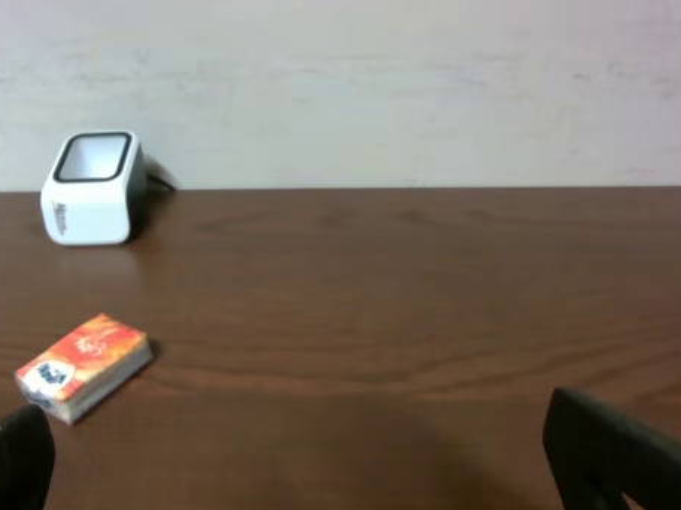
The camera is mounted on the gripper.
**Which way, and how far, should the hand shift sideways to be centered on the small orange box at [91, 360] (centimetres)?**
12.8 cm to the left

**how far is the hand from the white boxy barcode scanner at the finger tips
I need it in centimetres.**
approximately 44.1 cm

**Would the small orange box remain out ahead of the end effector after it moves 30 cm forward? True or false?**
false

